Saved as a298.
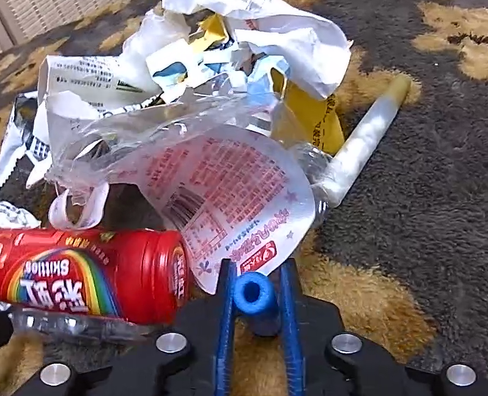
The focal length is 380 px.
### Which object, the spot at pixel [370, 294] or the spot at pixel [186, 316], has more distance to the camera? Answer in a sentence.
My answer is the spot at pixel [370, 294].

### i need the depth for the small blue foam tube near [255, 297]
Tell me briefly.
10.7 centimetres.

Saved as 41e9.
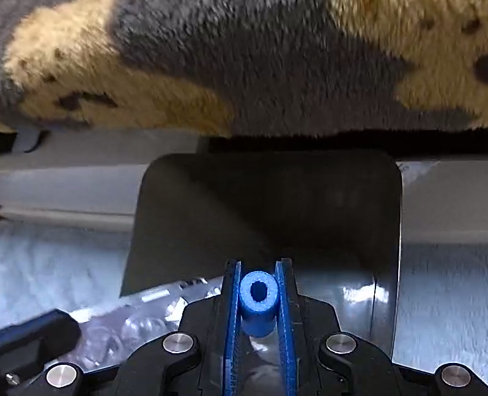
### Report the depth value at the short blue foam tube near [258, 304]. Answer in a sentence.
It's 10.3 centimetres away.

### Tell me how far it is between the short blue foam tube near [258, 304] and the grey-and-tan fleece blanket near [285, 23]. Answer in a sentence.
I'd say 9.0 centimetres.

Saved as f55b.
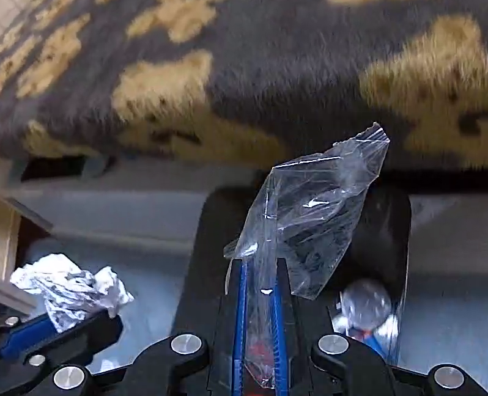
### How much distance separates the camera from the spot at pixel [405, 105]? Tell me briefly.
Roughly 17.7 centimetres.

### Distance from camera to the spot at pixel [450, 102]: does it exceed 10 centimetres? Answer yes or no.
yes

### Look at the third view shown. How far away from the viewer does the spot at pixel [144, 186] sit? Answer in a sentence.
It's 43.3 centimetres away.

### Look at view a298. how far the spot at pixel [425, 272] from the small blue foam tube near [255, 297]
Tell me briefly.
Best guess: 7.0 centimetres.

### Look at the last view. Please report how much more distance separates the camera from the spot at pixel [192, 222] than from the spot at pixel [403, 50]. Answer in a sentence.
The spot at pixel [192, 222] sits 33.2 centimetres further back.

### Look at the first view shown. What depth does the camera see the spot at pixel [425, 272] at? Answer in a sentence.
The depth is 13.0 centimetres.

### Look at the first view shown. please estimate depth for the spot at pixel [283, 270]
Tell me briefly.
Roughly 11.2 centimetres.

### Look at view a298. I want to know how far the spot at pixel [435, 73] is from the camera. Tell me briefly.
Close to 20.5 centimetres.

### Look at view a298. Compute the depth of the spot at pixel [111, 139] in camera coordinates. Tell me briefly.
Maybe 13.2 centimetres.

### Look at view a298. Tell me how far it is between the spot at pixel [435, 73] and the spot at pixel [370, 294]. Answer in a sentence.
They're about 15.4 centimetres apart.

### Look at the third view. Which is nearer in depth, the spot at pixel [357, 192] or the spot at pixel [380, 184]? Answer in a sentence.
The spot at pixel [357, 192] is the nearer one.

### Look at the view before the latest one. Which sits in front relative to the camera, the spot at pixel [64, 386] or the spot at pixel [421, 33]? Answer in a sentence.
That would be the spot at pixel [64, 386].

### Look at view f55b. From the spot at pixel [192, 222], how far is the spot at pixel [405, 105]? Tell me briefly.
Around 35.8 centimetres.

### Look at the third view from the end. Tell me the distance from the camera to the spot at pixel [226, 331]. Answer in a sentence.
It's roughly 8.7 centimetres from the lens.

